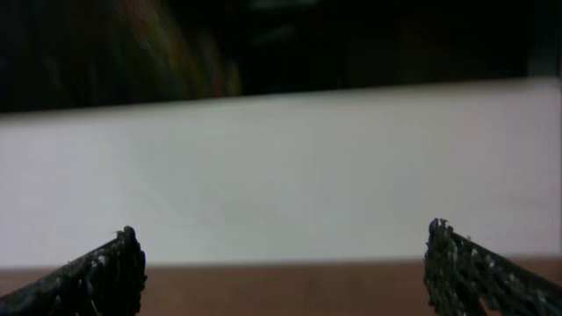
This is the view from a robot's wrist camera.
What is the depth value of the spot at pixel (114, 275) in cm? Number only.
8.1
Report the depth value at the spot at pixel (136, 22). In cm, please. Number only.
75.7
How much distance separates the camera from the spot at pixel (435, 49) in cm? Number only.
69.5
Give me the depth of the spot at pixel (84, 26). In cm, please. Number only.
77.0
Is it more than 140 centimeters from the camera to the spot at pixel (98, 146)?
Nope
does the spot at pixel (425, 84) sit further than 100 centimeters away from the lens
Nope
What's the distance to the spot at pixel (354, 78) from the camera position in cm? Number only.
71.5
